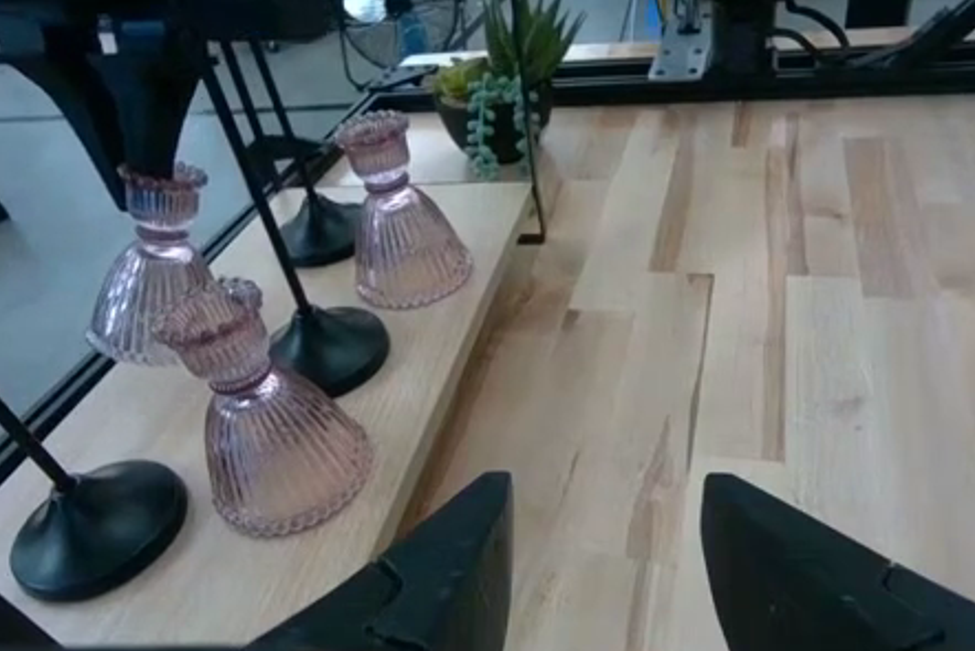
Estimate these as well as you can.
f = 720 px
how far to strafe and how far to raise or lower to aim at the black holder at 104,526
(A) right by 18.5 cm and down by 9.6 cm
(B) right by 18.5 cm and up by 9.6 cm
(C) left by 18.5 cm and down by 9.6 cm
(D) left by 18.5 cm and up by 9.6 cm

C

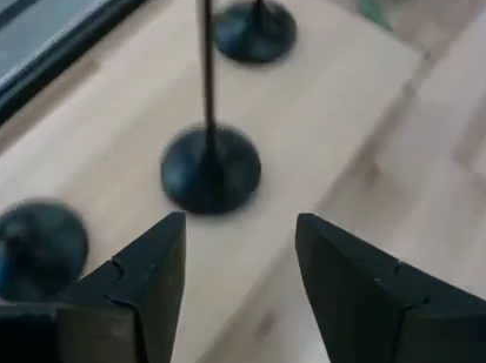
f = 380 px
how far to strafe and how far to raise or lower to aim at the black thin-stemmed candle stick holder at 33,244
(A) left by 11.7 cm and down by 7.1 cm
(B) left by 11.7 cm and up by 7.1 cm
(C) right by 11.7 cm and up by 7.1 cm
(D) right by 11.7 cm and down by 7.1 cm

A

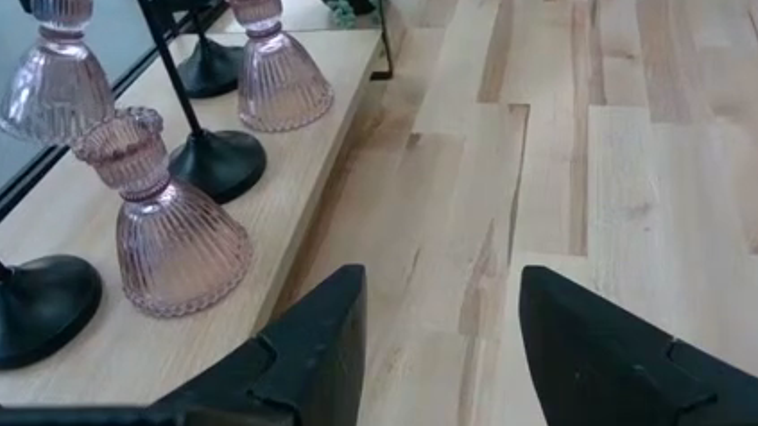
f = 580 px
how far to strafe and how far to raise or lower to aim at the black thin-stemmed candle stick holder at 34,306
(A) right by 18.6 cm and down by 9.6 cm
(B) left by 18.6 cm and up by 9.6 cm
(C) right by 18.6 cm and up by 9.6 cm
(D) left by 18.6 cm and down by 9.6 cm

D

